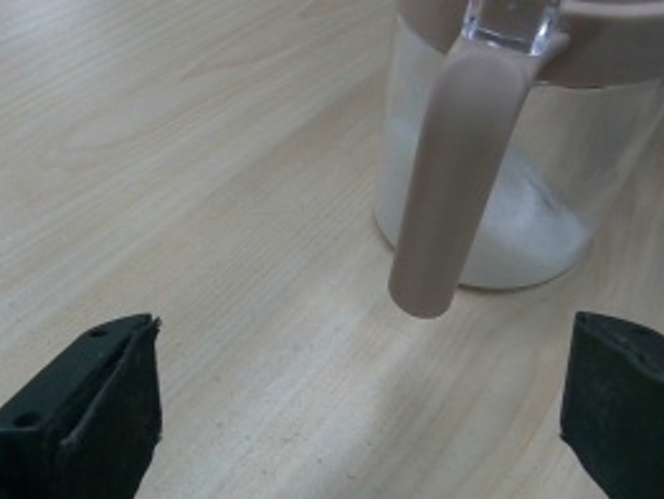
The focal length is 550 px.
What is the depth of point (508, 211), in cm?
16.1
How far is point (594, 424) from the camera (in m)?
0.089
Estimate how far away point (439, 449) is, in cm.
15.4
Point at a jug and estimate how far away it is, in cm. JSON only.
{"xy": [563, 62], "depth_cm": 11.8}
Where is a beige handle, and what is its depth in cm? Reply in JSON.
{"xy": [485, 79], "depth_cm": 10.7}
